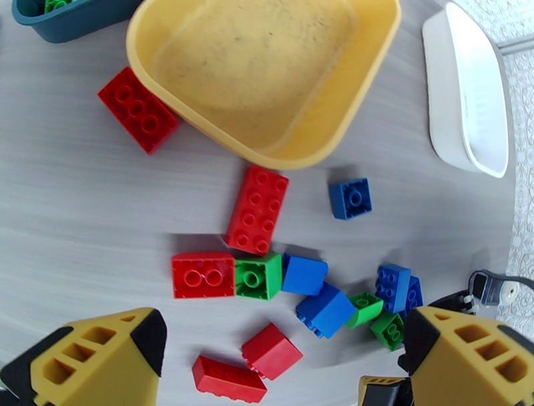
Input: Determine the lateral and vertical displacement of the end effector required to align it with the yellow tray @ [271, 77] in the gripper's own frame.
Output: left by 0.6 cm and up by 7.1 cm
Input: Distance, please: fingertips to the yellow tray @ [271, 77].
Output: ~20.5 cm
